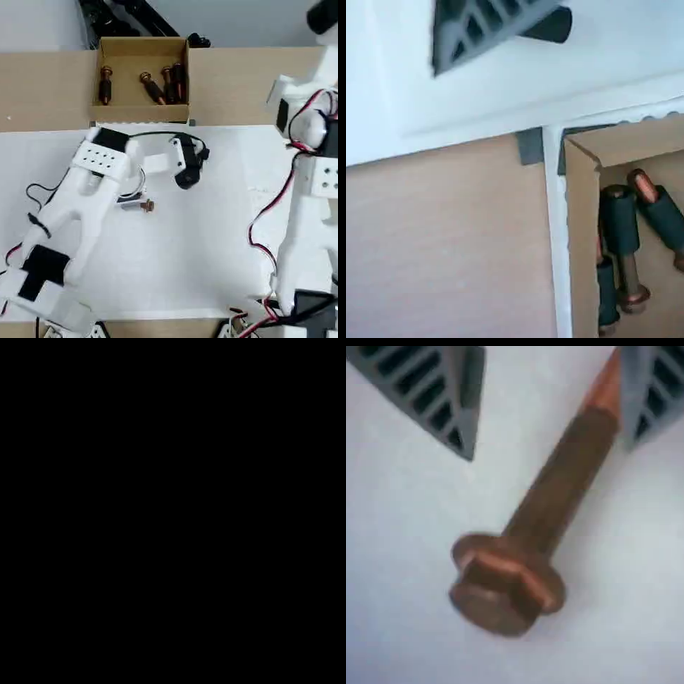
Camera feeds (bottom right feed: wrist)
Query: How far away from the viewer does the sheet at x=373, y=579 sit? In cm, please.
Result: 18.2 centimeters
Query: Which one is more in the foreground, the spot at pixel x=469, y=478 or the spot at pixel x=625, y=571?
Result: The spot at pixel x=469, y=478
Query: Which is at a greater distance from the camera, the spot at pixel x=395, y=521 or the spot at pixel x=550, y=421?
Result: The spot at pixel x=395, y=521
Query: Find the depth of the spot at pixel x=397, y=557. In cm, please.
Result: 17.5 centimeters
